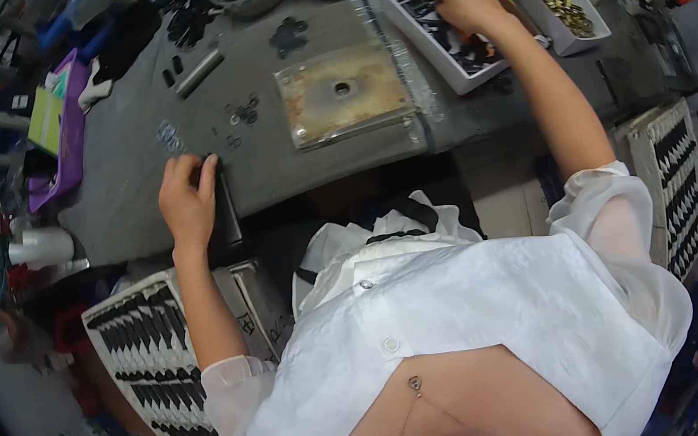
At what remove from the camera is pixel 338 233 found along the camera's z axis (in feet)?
1.535

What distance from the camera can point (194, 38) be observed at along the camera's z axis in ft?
1.119

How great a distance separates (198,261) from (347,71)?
0.981 ft

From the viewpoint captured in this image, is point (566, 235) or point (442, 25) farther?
point (442, 25)

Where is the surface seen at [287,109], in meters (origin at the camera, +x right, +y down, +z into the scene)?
(-0.081, -0.139, 0.327)

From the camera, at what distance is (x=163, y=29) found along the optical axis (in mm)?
340

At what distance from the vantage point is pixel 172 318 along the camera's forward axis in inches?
16.61

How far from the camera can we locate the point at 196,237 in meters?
0.278

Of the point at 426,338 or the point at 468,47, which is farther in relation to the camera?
the point at 468,47

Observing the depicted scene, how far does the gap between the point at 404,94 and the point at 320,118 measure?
11.0 centimetres

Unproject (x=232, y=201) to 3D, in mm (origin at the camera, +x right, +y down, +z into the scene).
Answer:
(-159, -21, 350)

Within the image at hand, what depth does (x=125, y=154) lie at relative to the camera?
1.168 feet

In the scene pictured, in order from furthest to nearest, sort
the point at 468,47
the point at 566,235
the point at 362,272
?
1. the point at 468,47
2. the point at 362,272
3. the point at 566,235

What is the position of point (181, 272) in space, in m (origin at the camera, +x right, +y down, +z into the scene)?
(-0.201, 0.068, 0.281)

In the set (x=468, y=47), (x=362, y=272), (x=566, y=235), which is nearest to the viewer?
(x=566, y=235)

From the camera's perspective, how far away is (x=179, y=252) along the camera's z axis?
0.910 ft

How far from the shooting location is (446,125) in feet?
1.030

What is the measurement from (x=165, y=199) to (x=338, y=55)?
285 millimetres

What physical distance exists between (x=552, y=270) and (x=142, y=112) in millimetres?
598

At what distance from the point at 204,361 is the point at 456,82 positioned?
50.3 centimetres

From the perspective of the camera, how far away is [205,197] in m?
0.289

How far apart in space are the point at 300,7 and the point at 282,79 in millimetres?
147
